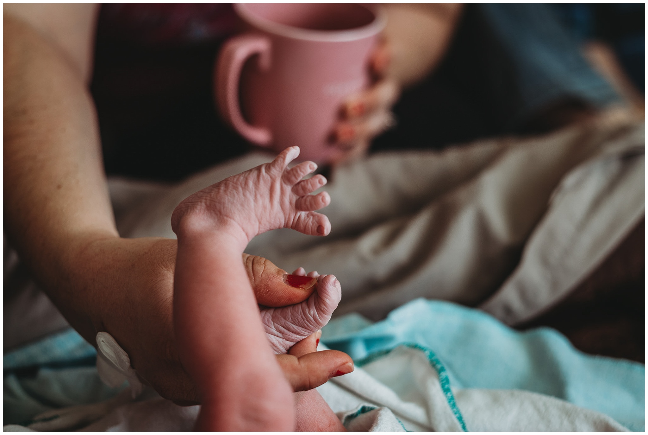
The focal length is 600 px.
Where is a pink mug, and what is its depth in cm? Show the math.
Location: (295, 72)
Edge pixels: (238, 130), (361, 6)
Size in the image = sqrt((361 - 238)^2 + (130 - 6)^2) = 175 px
Actual size: about 11.5 cm
Depth = focal length * actual size / size in the image = 600 * 11.5 / 175 = 39.4 cm
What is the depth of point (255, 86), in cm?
38.9
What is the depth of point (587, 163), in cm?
39.7
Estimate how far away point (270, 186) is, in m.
0.207
